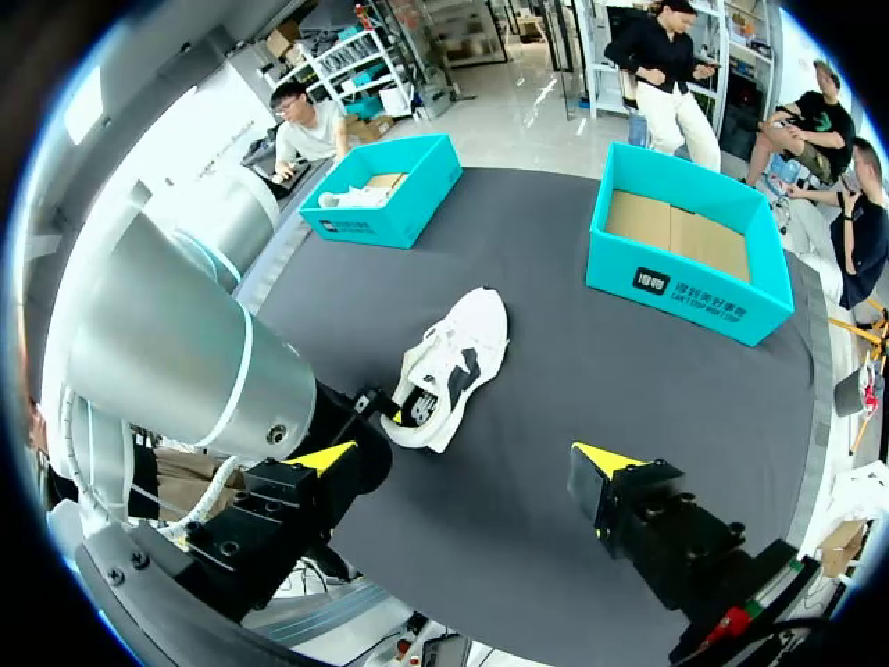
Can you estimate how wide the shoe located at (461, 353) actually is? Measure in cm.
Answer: Around 11.6 cm
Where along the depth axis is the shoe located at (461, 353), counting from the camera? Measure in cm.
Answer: Around 43.5 cm
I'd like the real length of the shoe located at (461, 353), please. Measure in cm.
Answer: Around 28.1 cm
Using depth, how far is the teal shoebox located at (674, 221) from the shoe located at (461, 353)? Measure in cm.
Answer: Around 54.0 cm
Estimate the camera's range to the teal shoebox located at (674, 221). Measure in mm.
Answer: Around 478 mm
